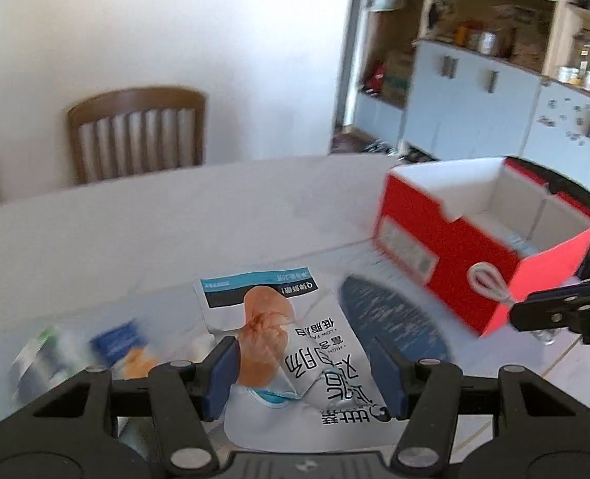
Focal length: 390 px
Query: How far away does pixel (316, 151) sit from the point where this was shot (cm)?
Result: 156.7 cm
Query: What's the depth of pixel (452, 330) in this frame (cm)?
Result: 39.3 cm
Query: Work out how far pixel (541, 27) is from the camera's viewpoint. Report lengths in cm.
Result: 182.3 cm
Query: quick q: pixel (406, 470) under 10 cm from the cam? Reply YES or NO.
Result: YES
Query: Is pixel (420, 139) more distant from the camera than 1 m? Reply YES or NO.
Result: YES
